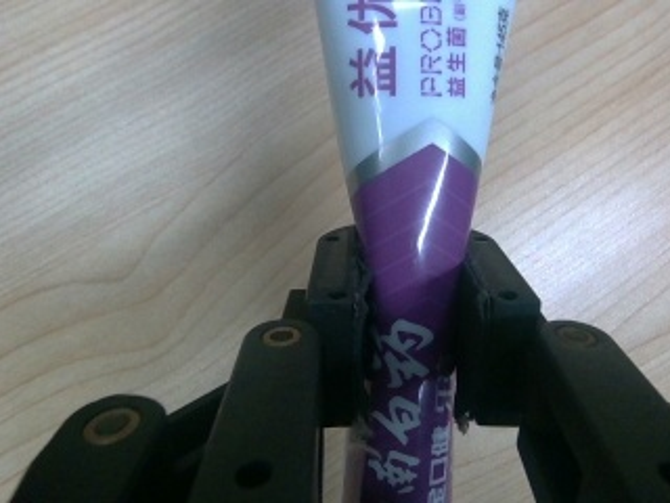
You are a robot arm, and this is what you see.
Input: Is pixel column 227, row 105 nearer the camera than the toothpaste tube at column 417, row 210, or is it the reverse?
Output: toothpaste tube at column 417, row 210
Input: Depth-wise, which is further back, pixel column 310, row 336 or the wooden table at column 105, row 158?
Output: wooden table at column 105, row 158
Input: How far off is the toothpaste tube at column 417, row 210 from pixel column 367, row 483? Measure in centimeters. Digits only.
Output: 5.9
Input: How far does pixel column 21, row 271 lie from the point of view of this shot? Measure in centimeters. Digits only.
Output: 15.7
Input: Let me check the distance from pixel column 310, row 336 to the wooden table at column 105, row 158. Measure in centimeters. Digits only.
Output: 11.9
Input: Which of pixel column 170, row 434 or pixel column 367, row 483 is the shorter distance from the camera?
Output: pixel column 170, row 434
Input: What's the camera's distance to pixel column 645, row 269? Measure in centimeters. Digits only.
Output: 16.3
